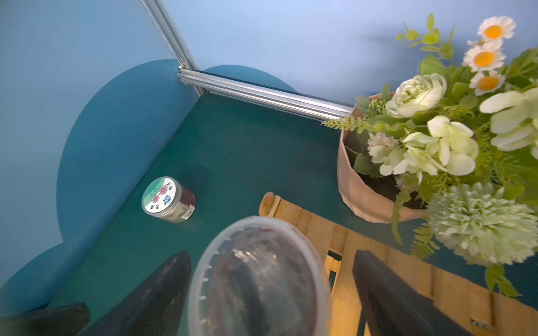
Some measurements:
1. Compute the x-y correction (end-effector frame, no approach) needed to point the gripper at the seed container at (x=259, y=279). Reply in plain English.
It needs 0.2 inches left and 0.0 inches down.
